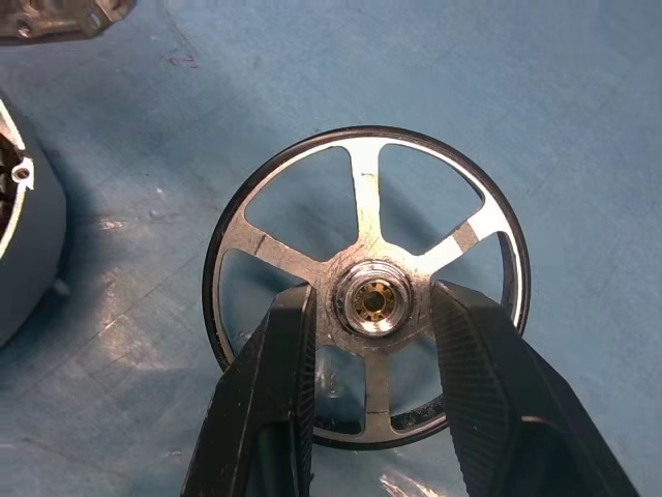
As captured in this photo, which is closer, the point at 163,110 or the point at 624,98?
the point at 163,110

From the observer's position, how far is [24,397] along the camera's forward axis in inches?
4.19

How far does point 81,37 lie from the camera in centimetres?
14.0

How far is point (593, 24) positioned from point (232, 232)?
23.9cm

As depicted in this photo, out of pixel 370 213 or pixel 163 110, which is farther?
pixel 163 110

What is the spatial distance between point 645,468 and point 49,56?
0.837 ft

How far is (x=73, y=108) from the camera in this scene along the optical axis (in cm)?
13.2

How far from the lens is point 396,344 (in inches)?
3.94

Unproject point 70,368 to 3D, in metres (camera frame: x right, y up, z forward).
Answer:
(-0.071, -0.033, 0.111)

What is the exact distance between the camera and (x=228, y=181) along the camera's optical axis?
5.46 inches

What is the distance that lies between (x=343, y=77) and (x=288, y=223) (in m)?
0.07

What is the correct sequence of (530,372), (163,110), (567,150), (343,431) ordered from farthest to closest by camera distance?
(567,150) → (163,110) → (343,431) → (530,372)

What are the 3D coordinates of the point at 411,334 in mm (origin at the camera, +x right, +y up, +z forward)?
(20, -21, 99)

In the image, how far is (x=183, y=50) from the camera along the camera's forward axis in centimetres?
14.9

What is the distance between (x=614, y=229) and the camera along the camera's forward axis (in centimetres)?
17.8

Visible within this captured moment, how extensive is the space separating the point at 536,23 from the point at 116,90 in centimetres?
20.2

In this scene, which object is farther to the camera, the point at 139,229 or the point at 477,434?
the point at 139,229

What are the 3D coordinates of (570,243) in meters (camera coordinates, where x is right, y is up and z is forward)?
(0.101, 0.003, 0.169)

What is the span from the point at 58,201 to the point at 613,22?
283 mm

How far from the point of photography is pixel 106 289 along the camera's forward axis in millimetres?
119

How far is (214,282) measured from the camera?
0.10 metres

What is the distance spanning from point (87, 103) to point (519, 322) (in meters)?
0.15

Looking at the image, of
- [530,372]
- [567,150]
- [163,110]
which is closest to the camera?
[530,372]
